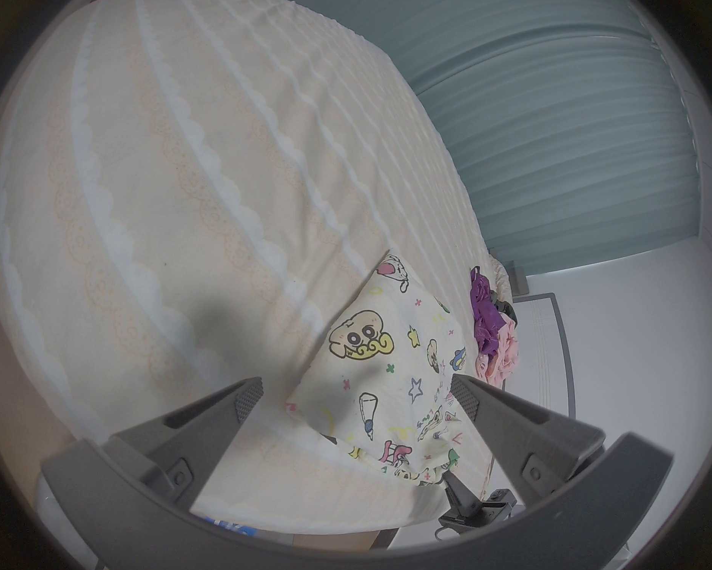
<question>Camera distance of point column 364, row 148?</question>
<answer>Close to 9.7in.</answer>
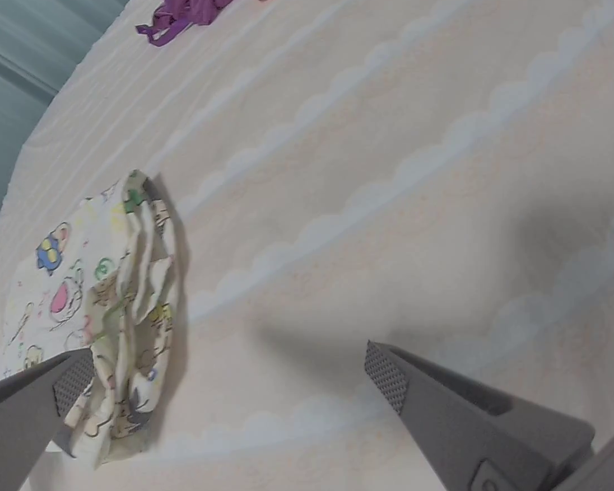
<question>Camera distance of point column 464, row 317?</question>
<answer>Close to 4.3in.</answer>
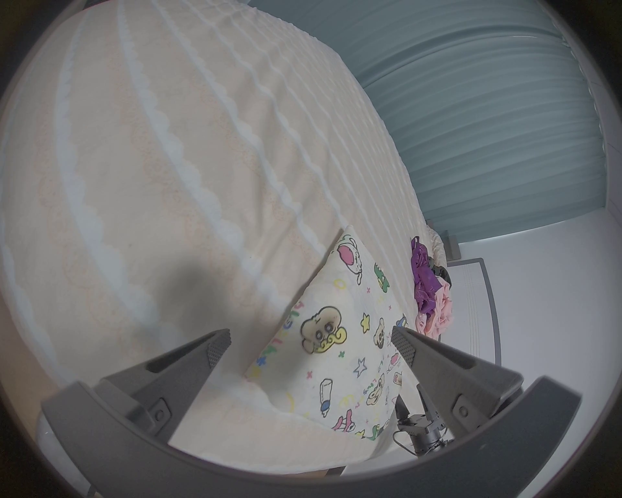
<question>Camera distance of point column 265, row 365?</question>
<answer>Close to 4.0in.</answer>
